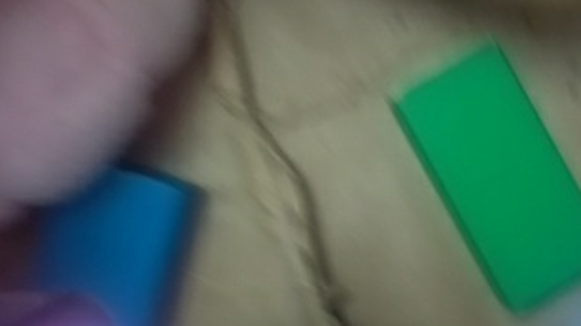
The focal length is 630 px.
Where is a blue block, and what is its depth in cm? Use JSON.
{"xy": [114, 245], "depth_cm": 16.6}
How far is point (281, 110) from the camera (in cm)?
18.7
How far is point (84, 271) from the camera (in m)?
0.166
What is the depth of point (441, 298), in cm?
17.7
